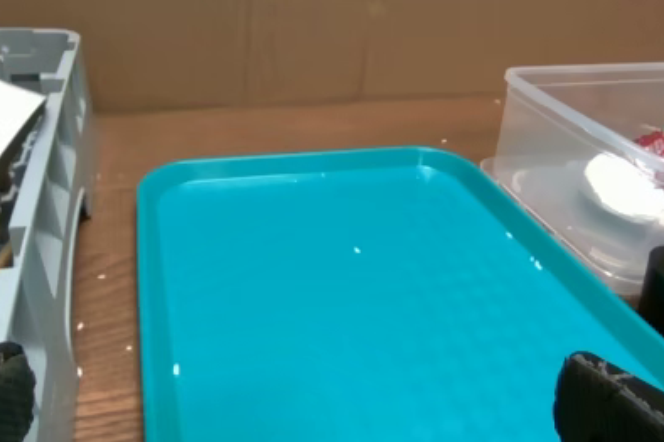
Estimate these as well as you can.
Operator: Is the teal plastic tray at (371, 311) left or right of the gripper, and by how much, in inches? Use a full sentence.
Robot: I need to move sideways to line up with the teal plastic tray at (371, 311), and the move is 1.9 in to the right.
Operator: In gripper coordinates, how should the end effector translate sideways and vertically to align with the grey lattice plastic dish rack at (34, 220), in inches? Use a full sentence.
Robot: The alignment correction needed for the grey lattice plastic dish rack at (34, 220) in the gripper's frame is 4.7 in to the left and 2.1 in down.
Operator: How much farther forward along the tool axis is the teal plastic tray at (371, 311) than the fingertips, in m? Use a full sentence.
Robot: Moving straight along its axis, the tool tip reaches the level of the teal plastic tray at (371, 311) after 0.209 m.
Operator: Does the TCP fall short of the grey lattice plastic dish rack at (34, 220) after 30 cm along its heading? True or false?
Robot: false
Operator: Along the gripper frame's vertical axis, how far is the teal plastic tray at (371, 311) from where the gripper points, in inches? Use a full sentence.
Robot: The gripper's vertical error to the teal plastic tray at (371, 311), expressed in its own frame, is 6.2 in down.
